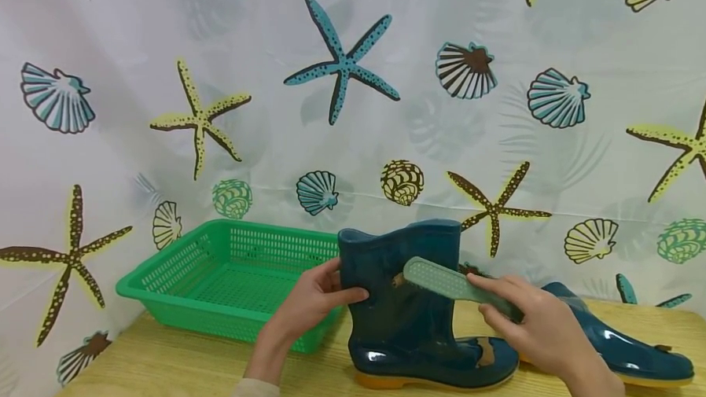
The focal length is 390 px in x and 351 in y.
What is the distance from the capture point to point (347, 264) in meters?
0.486

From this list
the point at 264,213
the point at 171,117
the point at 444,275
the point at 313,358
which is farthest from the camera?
the point at 264,213

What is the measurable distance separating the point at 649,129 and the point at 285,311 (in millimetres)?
617

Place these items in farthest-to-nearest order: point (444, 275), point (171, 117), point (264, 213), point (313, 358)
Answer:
point (264, 213)
point (171, 117)
point (313, 358)
point (444, 275)

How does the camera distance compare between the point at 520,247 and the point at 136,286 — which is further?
the point at 520,247

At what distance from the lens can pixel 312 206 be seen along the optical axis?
0.803m

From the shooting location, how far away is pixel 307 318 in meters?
0.469

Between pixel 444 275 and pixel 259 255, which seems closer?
pixel 444 275

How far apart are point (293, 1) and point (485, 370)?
672 millimetres

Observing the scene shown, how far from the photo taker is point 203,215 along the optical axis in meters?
0.815

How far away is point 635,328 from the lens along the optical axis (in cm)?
65.7

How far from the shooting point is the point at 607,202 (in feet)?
2.149

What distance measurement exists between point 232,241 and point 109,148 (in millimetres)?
303

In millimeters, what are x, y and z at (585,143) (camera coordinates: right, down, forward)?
(380, -99, 617)

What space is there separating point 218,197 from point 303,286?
404 millimetres

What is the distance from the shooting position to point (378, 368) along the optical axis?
55.3cm

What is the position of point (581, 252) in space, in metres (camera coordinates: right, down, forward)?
(0.427, 0.113, 0.707)

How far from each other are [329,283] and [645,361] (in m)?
0.489

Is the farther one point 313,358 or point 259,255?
point 259,255

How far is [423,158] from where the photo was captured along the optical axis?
688 millimetres

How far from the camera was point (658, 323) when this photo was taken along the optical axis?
665 millimetres

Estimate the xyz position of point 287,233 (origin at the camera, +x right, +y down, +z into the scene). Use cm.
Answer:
(-12.8, 7.7, 78.9)

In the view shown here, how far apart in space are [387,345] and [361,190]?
32.9 cm
